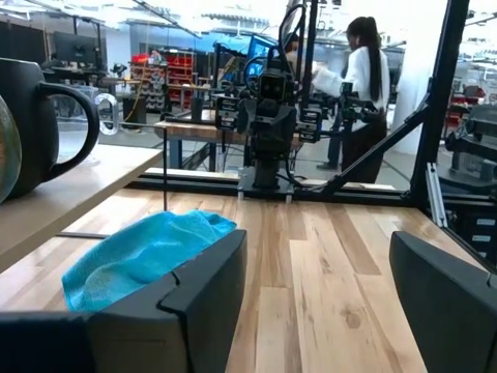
Which way and how far, horizontally and vertically, to line the fingers up with the dark mug at (15, 77)? In m, please. Answer: Move the gripper 0.214 metres to the left and 0.050 metres up.
How far in front of the tool tip does the dark mug at (15, 77) sit along the approach axis, ignoring sideways offset? In m, please. Answer: Approx. 0.157 metres.
